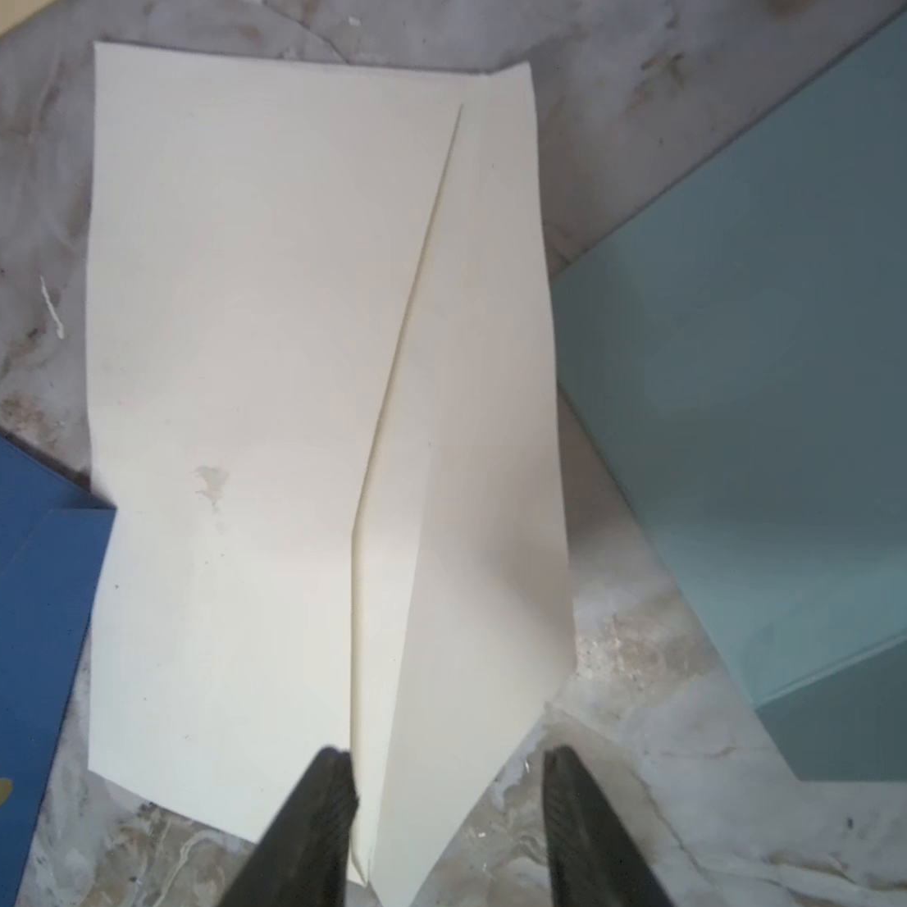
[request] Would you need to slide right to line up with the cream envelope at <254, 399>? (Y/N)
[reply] N
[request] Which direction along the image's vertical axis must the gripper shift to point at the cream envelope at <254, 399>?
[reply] Camera frame says up.
